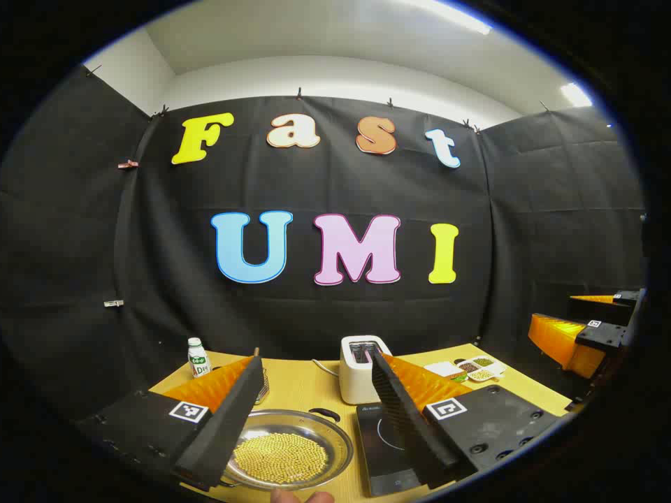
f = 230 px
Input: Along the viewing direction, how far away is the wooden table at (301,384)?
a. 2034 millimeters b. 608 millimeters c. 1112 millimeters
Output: b. 608 millimeters
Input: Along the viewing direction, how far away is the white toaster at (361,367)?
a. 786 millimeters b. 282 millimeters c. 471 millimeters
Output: c. 471 millimeters
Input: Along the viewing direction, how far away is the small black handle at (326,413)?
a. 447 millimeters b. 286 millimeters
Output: a. 447 millimeters
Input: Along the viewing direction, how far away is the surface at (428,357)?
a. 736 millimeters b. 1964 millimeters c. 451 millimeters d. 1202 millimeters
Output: a. 736 millimeters
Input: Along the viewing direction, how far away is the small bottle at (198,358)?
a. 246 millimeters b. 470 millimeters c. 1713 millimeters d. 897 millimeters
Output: b. 470 millimeters
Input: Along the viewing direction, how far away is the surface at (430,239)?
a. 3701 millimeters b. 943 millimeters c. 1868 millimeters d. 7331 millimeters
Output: b. 943 millimeters
